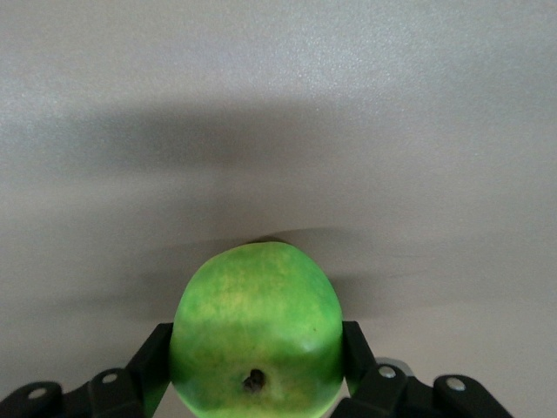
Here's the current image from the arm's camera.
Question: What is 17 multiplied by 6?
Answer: 17 multiplied by 6 is 102.

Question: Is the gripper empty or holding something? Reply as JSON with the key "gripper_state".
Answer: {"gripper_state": "holding something"}

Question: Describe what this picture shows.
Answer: A green apple sits between the two black fingers of a gripper, against a plain grey surface with soft shadows.

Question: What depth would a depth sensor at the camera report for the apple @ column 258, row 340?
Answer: 4.7in

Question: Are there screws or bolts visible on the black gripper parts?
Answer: Yes, there are round metal fasteners on the black gripper parts.

